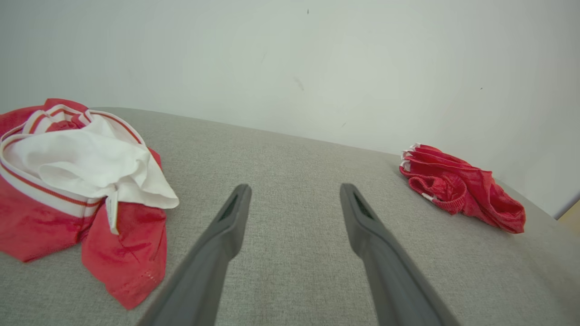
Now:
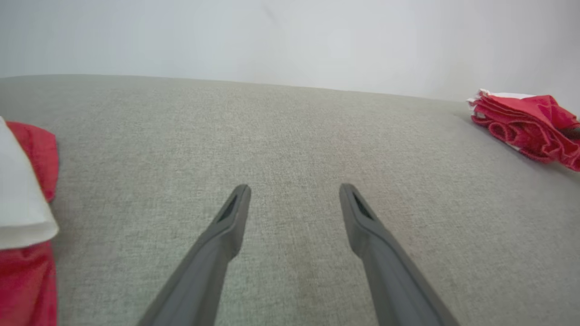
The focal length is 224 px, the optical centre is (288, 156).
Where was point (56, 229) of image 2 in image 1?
[178, 203]
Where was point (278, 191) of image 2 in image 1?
[289, 207]
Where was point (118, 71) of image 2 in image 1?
[180, 111]
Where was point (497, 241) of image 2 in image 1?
[433, 263]
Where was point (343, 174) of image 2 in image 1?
[332, 204]
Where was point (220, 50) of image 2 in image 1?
[258, 104]
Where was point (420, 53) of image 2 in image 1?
[420, 121]
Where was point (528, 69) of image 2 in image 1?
[525, 142]
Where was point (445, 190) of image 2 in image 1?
[403, 226]
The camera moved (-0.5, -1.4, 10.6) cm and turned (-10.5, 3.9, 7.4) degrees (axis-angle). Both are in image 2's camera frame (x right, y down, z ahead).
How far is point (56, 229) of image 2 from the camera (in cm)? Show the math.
Match in image 1: (178, 203)
Lens distortion: too large to triangulate
Depth ≈ 9.3 cm
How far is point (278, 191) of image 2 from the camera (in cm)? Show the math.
Match in image 1: (289, 207)
Lens distortion: small
With the camera's turn undone = (289, 207) rotated by (10.5, -3.9, -7.4) degrees = (278, 166)
Parallax in y = 166 − 191 = -25 px
Pixels from centre = 166 − 156 = 10 px
Depth = (focal length × move down − pixels from centre × move ahead) ÷ parallax = (224 × (-1.4) − 10 × 10.6) ÷ (-25) = (-313.6 − 106) ÷ (-25) = -419.6 ÷ (-25) = 16.8 cm
